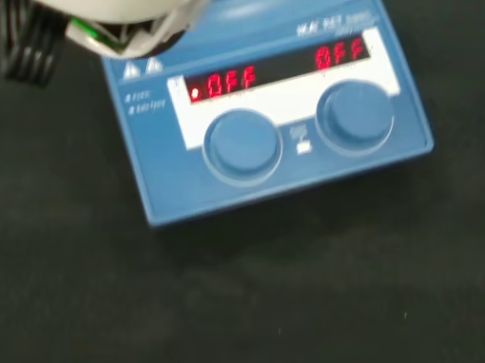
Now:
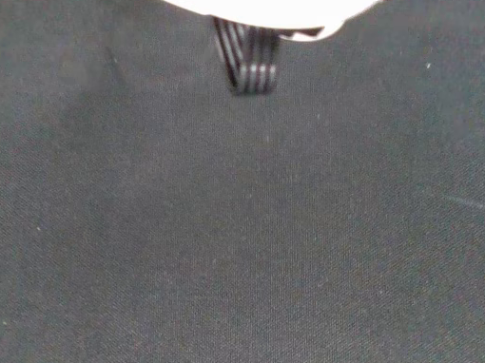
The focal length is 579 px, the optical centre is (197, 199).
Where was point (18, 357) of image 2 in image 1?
out of view
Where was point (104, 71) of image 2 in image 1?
[169, 323]
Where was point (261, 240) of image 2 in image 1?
out of view
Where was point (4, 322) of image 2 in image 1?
out of view
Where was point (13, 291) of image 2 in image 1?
out of view
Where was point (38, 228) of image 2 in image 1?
out of view
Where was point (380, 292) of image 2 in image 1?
out of view
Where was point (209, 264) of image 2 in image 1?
out of view
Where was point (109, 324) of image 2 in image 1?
out of view
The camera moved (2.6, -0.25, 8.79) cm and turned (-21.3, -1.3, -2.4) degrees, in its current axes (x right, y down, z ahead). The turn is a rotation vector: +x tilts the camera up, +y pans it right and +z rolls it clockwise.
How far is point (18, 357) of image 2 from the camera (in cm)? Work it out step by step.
In image 1: out of view, so can't triangulate
Depth by eye ≈ 19.6 cm
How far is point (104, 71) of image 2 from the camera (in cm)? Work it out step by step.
In image 1: (169, 323)
Lens distortion: small
Corrected for the turn = (169, 323) rotated by (21.3, 1.3, 2.4) degrees = (182, 104)
Disparity in x = 182 − 104 = 78 px
Pixels from centre = 182 − 197 = -15 px
Depth = (focal length × move right − pixels from centre × move ahead) / disparity = (579 × 2.6 − (-15) × 8.79) / 78 = (1505.4 − (-131.85)) / 78 = 1637.25 / 78 = 21.0 cm
